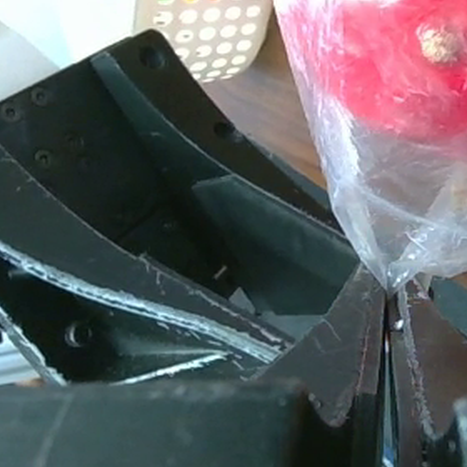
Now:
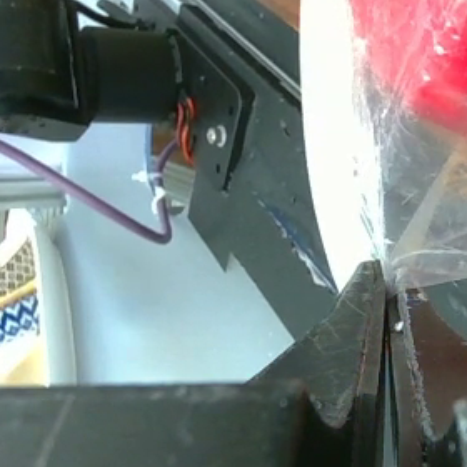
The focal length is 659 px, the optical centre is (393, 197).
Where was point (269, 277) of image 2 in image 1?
hidden
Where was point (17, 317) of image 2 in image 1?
out of view
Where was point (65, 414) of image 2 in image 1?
on the gripper
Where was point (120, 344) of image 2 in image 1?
out of view
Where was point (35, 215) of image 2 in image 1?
hidden
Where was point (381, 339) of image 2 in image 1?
on the gripper
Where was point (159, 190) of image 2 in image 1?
hidden
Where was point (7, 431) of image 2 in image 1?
on the gripper
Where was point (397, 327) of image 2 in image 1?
on the gripper
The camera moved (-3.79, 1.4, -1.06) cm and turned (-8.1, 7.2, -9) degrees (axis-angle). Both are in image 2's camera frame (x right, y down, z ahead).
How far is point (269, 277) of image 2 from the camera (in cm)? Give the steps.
Match in image 1: hidden, so can't triangulate
Depth by eye ≈ 37.9 cm
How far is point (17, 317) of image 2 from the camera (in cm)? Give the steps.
Match in image 1: out of view, so can't triangulate
Depth by eye ≈ 71.3 cm
